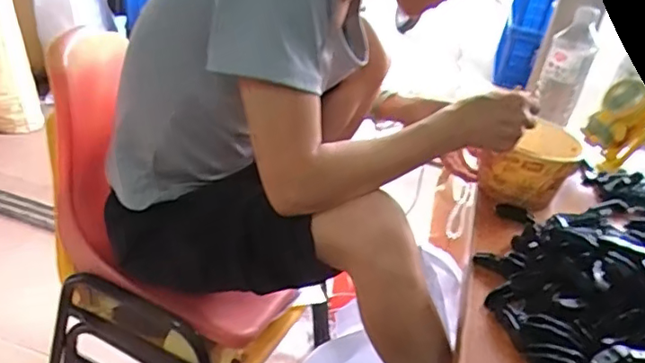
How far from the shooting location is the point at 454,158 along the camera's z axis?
0.867 metres

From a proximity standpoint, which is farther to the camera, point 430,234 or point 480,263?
point 430,234

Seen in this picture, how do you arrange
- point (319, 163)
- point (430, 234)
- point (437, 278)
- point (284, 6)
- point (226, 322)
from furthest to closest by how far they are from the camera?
point (430, 234), point (437, 278), point (226, 322), point (284, 6), point (319, 163)

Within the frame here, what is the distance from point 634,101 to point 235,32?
0.590 m

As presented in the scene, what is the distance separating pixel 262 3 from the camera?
66.8 cm

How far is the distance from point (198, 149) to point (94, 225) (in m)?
0.209

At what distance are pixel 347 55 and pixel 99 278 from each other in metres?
0.474

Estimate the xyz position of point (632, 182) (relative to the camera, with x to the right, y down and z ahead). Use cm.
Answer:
(46.1, 0.2, 85.1)

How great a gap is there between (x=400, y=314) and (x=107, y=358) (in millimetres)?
542

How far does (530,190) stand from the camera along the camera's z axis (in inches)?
29.59

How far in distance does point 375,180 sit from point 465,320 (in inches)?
6.79

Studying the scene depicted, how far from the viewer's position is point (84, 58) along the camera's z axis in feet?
2.675

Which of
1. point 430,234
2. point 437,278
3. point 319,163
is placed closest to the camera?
point 319,163

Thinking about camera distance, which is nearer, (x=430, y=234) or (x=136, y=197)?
(x=136, y=197)

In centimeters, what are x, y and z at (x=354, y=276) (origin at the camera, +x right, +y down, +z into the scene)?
(3.5, 10.3, 62.3)

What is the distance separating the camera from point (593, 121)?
89.3cm

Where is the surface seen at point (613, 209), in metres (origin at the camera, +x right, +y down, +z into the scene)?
(0.403, 0.039, 0.794)

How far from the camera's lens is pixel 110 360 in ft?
3.063

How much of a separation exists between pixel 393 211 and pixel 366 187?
39mm

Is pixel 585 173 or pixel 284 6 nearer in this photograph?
pixel 284 6

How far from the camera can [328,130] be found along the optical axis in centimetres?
86.9

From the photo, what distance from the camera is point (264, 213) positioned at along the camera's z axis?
71.9 cm

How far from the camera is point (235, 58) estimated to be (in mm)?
737
